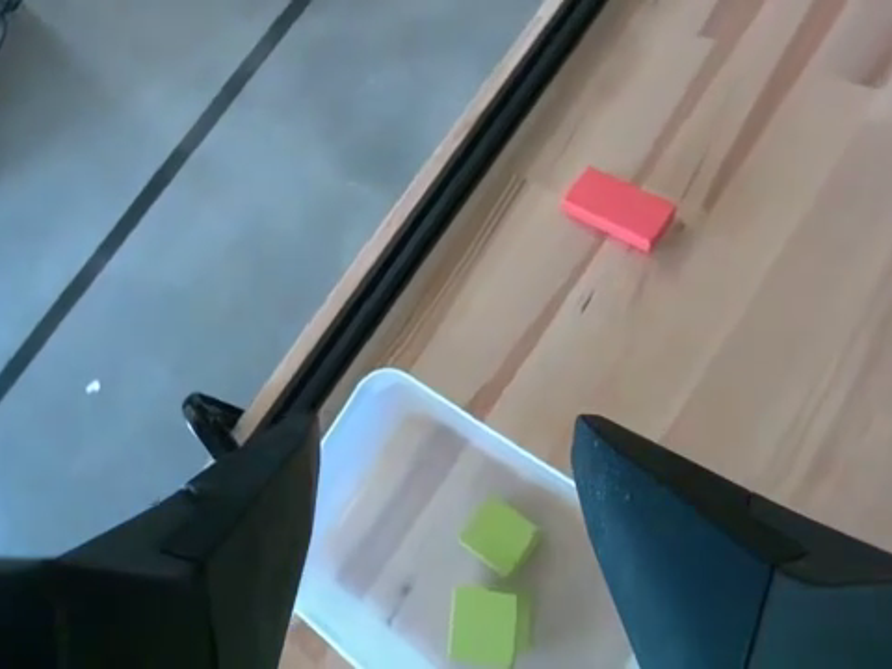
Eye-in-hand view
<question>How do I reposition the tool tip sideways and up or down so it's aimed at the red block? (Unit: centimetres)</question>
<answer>12 centimetres to the right, 1 centimetre up</answer>
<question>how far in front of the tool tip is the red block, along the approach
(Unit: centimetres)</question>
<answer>roughly 28 centimetres</answer>
